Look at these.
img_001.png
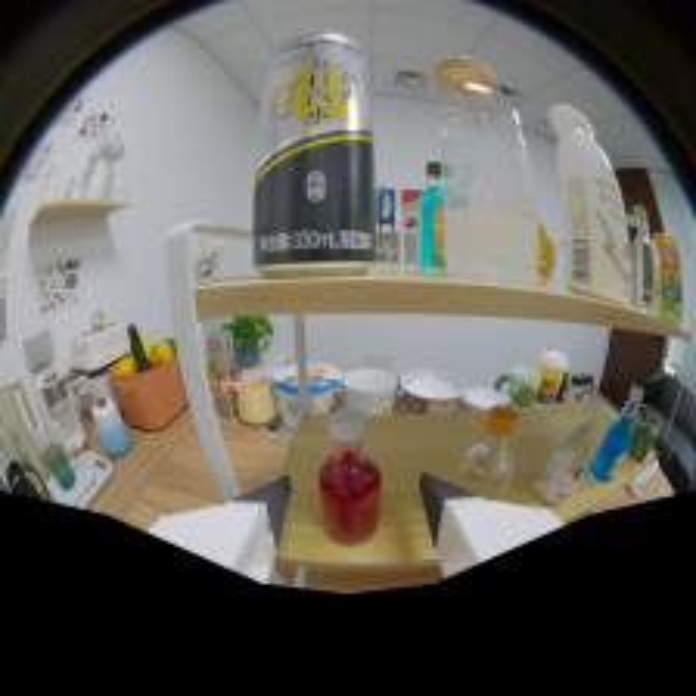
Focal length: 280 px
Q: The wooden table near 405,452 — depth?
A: 0.252 metres
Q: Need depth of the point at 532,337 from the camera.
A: 1.943 metres
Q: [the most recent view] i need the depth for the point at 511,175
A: 0.084 metres
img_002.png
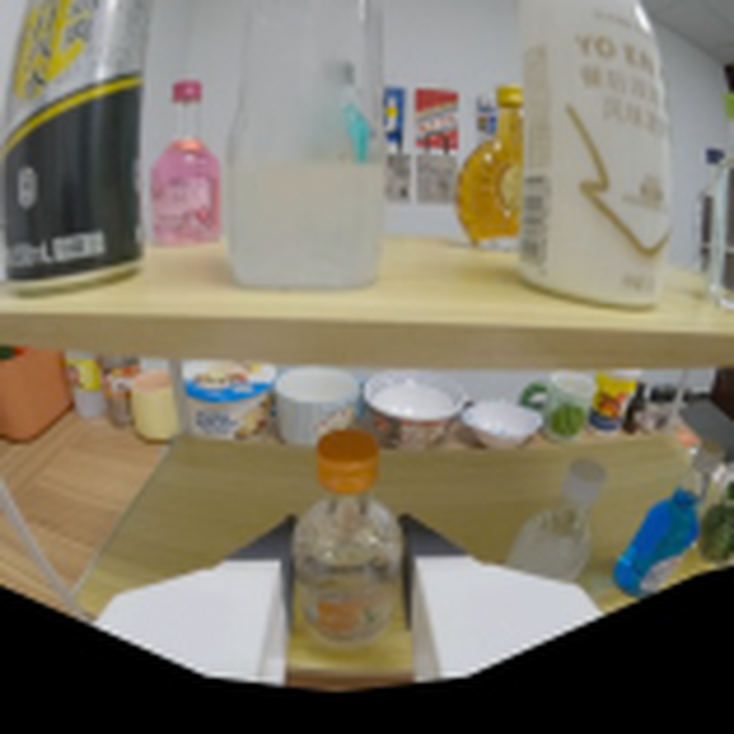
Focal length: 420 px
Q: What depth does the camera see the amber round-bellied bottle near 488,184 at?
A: 0.191 metres
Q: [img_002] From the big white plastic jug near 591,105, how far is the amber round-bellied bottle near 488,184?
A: 0.115 metres
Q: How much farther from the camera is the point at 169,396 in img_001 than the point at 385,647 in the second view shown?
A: 0.356 metres
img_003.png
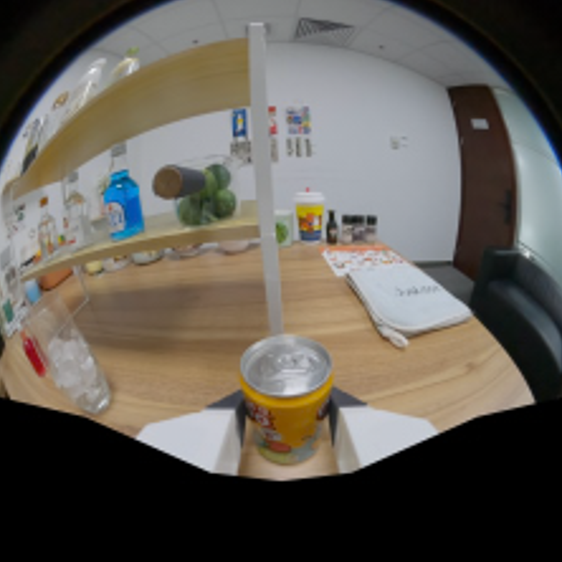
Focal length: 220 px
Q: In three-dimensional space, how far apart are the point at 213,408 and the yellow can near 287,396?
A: 0.039 metres
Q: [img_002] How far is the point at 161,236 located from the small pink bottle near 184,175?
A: 0.036 metres
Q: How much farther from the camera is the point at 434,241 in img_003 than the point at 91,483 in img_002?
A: 1.692 metres
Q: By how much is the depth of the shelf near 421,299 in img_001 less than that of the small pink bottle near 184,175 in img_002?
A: 0.099 metres
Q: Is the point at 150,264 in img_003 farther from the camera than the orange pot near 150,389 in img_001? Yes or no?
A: yes
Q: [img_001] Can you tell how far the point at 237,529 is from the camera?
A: 0.069 metres
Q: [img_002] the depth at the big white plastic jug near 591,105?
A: 0.079 metres
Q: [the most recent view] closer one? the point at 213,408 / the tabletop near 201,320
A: the point at 213,408
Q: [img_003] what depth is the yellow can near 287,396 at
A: 0.092 metres
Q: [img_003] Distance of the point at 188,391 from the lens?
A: 0.202 metres
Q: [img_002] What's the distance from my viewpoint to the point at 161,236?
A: 0.194 metres
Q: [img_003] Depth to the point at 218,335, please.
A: 0.289 metres
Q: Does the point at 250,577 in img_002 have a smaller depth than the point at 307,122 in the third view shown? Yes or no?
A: yes
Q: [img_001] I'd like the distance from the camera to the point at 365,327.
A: 1.980 metres
